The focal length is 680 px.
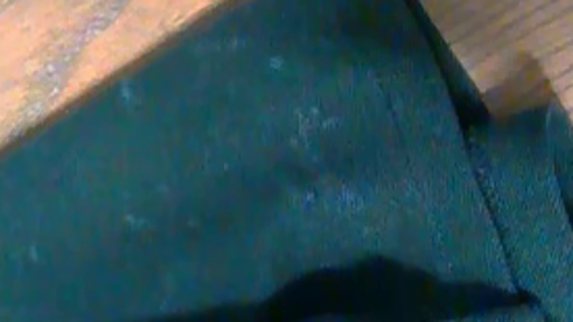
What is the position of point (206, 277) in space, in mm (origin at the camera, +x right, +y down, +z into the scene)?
(-22, 32, 187)

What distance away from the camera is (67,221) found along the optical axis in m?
0.198

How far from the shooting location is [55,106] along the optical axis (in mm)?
202

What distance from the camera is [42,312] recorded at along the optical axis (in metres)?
0.204

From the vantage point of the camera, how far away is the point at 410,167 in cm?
16.3

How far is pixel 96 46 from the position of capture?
0.196m

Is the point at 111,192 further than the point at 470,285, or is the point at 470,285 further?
the point at 111,192

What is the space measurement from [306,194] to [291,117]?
0.066 feet

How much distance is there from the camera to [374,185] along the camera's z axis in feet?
0.547

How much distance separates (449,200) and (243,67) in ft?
0.205

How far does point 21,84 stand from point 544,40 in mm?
148

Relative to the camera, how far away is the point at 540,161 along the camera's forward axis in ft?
0.500

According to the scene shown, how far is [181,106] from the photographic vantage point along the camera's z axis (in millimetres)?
183

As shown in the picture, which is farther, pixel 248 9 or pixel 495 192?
pixel 248 9

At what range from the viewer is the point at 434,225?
16.2 cm

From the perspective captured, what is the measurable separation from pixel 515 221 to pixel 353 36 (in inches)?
2.35

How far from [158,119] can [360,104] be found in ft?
0.185

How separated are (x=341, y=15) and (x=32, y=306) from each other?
0.414 feet

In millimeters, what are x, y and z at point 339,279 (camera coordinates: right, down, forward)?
(14, 31, 173)

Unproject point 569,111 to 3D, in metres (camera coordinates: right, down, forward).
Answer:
(0.069, -0.012, 0.161)

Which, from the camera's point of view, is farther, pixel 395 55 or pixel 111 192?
pixel 111 192
